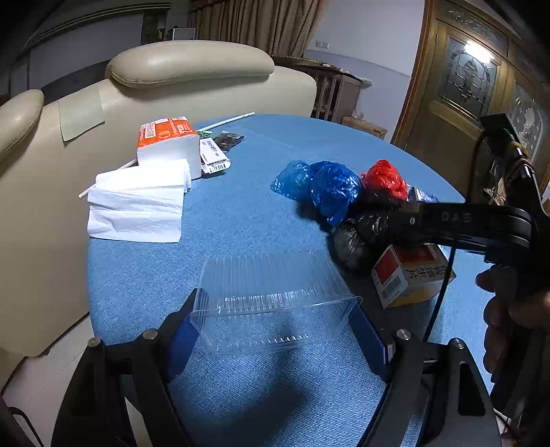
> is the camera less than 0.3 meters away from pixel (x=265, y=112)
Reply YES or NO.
NO
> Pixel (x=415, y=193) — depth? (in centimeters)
Roughly 28.9 centimeters.
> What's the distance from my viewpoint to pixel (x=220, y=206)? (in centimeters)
Roughly 26.0 centimeters.
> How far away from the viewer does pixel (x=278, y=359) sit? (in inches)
About 5.6 inches from the camera.
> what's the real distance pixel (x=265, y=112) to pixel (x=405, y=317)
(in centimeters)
Just about 75.3 centimeters.
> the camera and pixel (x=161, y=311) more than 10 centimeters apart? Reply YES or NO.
YES
